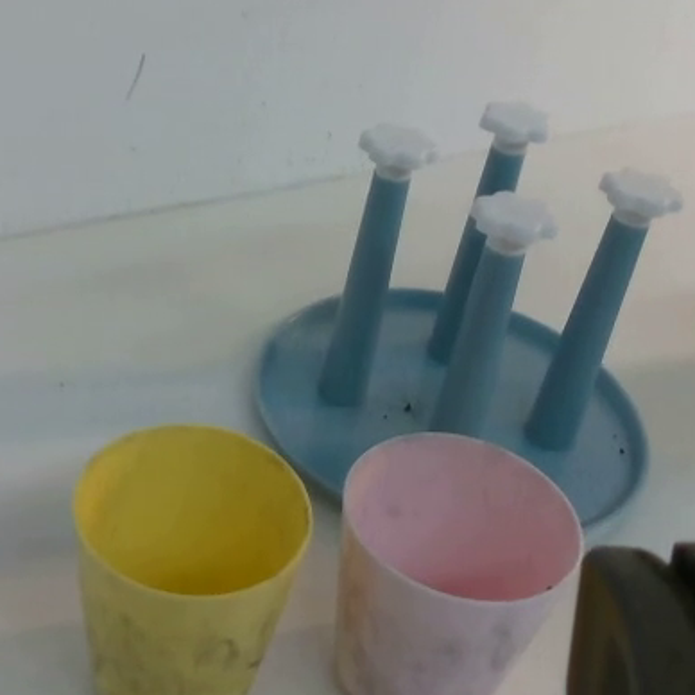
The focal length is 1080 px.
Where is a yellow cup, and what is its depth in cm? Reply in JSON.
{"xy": [194, 516], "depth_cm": 38.4}
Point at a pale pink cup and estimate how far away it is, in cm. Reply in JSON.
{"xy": [459, 534], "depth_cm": 38.5}
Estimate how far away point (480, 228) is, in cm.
42.6
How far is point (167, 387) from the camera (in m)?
0.509
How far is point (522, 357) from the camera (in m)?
0.578
